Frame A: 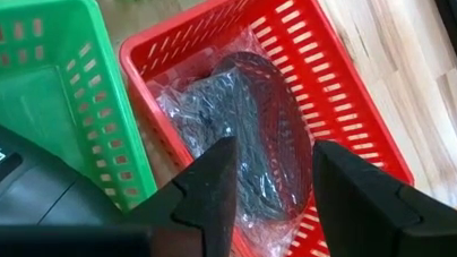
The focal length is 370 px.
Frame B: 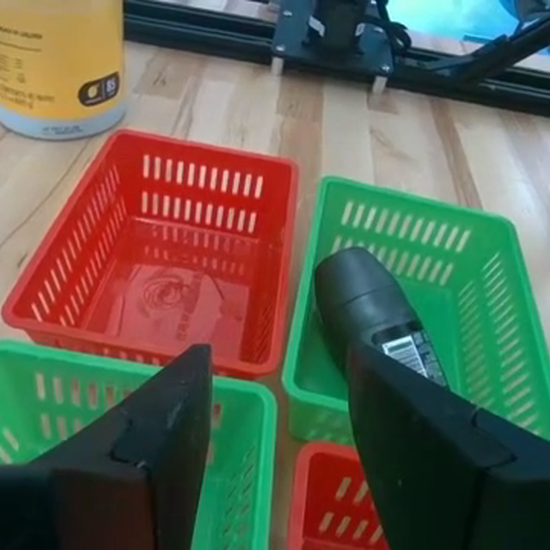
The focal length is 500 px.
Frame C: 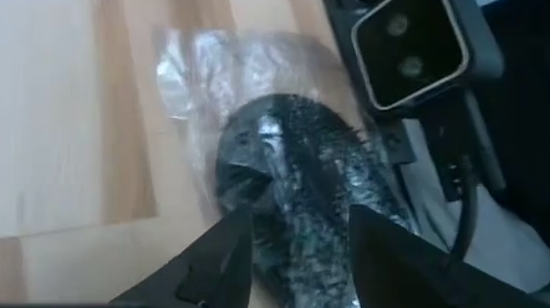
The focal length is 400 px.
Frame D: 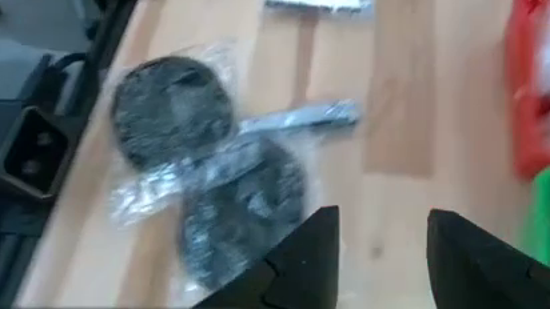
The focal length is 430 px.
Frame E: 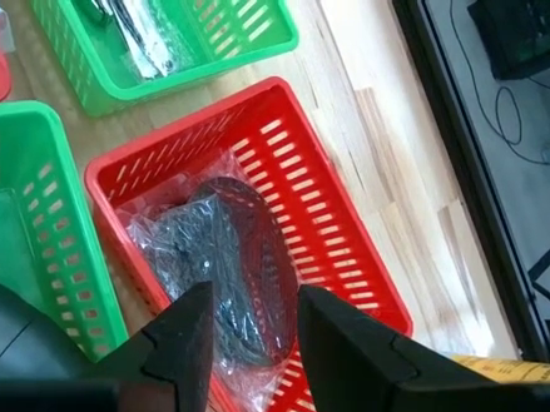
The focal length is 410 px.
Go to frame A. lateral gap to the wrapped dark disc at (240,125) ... Left by 0.010 metres
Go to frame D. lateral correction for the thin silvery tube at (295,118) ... Left
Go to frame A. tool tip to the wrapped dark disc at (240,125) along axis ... 0.069 metres
